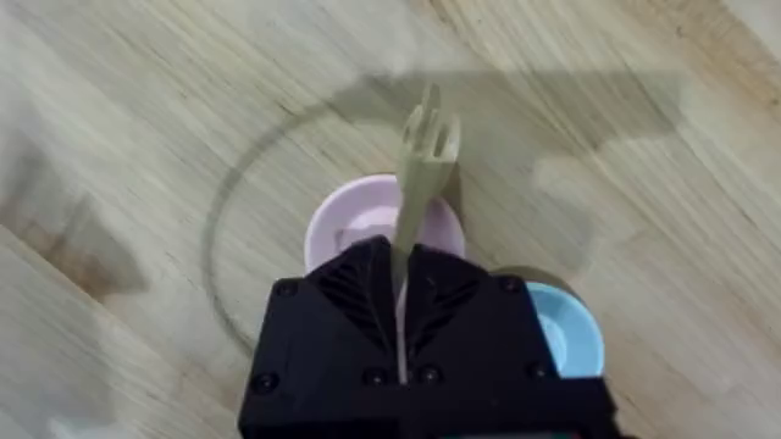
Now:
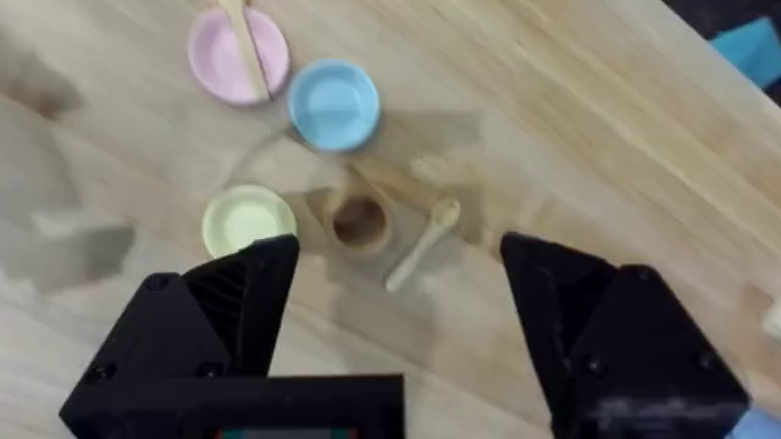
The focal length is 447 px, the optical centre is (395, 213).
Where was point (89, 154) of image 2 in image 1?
[138, 353]
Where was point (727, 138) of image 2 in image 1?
out of view
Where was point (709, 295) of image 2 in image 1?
out of view
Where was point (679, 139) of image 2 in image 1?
out of view
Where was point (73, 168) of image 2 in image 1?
[113, 369]
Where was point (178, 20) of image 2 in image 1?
[304, 183]
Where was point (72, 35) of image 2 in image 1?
[145, 185]
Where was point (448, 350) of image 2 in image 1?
out of view
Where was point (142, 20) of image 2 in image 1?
[248, 175]
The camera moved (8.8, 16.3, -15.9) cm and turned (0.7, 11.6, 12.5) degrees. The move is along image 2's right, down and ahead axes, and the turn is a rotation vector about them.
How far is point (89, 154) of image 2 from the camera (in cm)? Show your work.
Same point in image 1: (138, 353)
Lens distortion: small
With the camera's turn undone = (138, 353) rotated by (-0.7, -11.6, -12.5) degrees = (44, 451)
Parallax in y = 451 - 154 = 297 px
Pixels from centre = 451 - 213 = 238 px
Depth = (focal length × move down - pixels from centre × move ahead) / parallax = (447 × 16.3 - 238 × (-15.9)) / 297 = (7286.1 - (-3784.2)) / 297 = 11070.3 / 297 = 37.3 cm
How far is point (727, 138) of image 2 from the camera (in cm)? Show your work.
Same point in image 1: out of view, so can't triangulate
Depth by eye ≈ 49.3 cm
